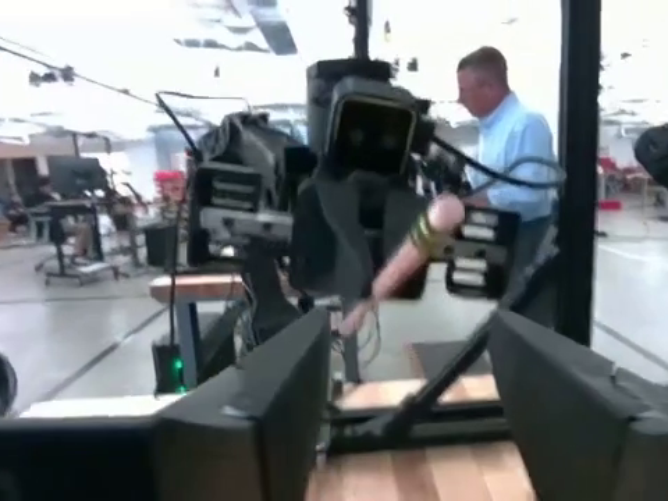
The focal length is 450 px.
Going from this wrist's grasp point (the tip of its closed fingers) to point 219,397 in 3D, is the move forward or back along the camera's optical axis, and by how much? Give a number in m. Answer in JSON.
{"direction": "back", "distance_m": 0.042}

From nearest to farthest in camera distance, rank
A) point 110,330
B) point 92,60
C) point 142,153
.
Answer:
point 110,330 < point 92,60 < point 142,153

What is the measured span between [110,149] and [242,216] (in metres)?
5.45

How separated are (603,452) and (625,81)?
5084 mm

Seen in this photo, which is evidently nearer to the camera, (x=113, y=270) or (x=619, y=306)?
(x=619, y=306)

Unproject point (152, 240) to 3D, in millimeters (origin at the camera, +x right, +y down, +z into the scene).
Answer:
(-2002, -115, 5234)

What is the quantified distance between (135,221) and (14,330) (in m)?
1.75

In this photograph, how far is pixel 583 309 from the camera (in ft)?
1.64

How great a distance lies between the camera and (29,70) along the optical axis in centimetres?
468.5

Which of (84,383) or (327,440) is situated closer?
(327,440)

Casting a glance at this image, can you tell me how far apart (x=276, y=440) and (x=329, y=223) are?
0.16 m

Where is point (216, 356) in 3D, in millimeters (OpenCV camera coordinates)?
(-472, 434, 1885)

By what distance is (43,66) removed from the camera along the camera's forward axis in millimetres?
4645

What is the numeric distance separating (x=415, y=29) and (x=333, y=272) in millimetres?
4168

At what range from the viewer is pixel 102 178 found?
5.12 m

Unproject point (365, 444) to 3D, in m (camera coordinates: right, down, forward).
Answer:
(0.039, 0.234, 0.539)

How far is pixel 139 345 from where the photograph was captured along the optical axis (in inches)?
131.82

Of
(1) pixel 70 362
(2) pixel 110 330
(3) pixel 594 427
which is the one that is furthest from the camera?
(2) pixel 110 330

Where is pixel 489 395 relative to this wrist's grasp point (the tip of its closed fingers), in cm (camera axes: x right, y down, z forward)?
(19.4, 18.1, 49.3)

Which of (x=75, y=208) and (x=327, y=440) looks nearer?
(x=327, y=440)

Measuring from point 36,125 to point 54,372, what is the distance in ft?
10.26

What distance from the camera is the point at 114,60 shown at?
451.4cm

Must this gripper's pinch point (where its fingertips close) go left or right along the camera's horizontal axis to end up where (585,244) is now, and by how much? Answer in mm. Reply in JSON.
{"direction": "right", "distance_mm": 265}

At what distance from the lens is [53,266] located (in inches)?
205.46

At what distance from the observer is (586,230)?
48.2 centimetres

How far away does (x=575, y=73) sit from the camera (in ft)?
1.49

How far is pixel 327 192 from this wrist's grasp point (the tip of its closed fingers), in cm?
13.4
